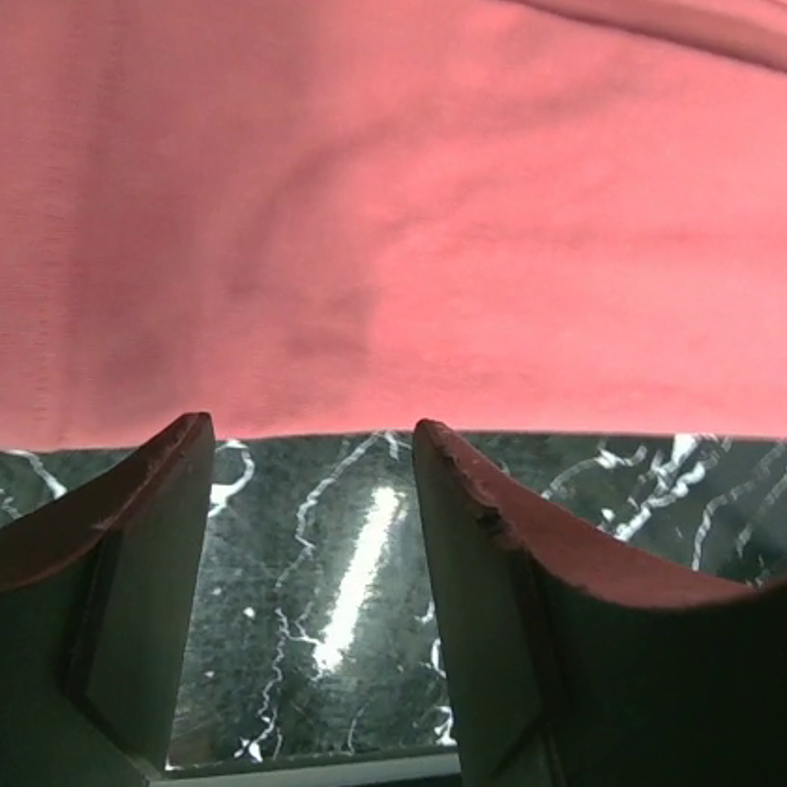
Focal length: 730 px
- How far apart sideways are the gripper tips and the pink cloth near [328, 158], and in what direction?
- 0.3 centimeters right
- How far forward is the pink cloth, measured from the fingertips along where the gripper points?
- 4.9 centimeters
